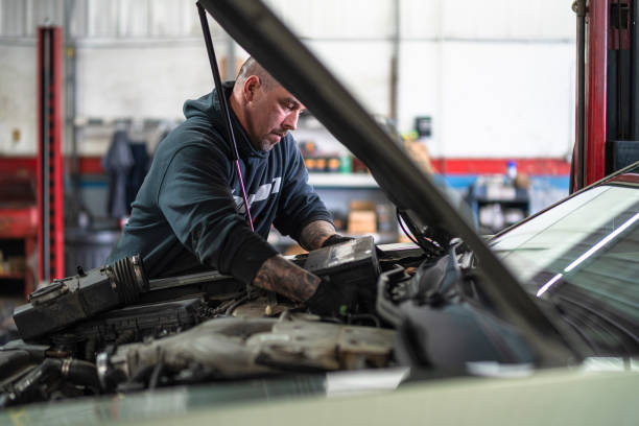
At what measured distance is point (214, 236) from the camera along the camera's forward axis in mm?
1497

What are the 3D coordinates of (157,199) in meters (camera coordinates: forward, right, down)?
(1.83, -0.56, -0.05)

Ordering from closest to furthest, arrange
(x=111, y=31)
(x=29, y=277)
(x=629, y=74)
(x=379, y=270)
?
(x=379, y=270), (x=629, y=74), (x=29, y=277), (x=111, y=31)

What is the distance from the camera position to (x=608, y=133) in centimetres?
242

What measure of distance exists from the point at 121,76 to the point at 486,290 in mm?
6687

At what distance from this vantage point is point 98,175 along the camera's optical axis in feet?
22.5

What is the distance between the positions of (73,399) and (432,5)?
688cm

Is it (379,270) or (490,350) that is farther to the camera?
(379,270)

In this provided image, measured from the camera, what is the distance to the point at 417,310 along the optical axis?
97cm

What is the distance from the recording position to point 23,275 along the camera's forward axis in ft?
19.2

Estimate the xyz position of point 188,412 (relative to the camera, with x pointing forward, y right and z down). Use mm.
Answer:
(721, -179, 273)

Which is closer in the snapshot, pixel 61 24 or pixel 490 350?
pixel 490 350

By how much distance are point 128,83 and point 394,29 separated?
3.55 meters

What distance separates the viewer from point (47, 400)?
118 centimetres

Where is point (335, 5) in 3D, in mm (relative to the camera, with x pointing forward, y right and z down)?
(6922, 212, -2720)

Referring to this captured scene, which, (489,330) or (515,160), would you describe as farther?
(515,160)

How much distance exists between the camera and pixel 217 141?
74.4 inches

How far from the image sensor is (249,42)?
117 cm

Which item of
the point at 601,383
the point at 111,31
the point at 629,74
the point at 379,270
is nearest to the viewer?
the point at 601,383

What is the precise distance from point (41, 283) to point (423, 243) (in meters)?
4.65

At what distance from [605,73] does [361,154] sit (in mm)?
1586

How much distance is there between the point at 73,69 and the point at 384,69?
4.07 metres

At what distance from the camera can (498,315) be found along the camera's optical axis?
1023 mm
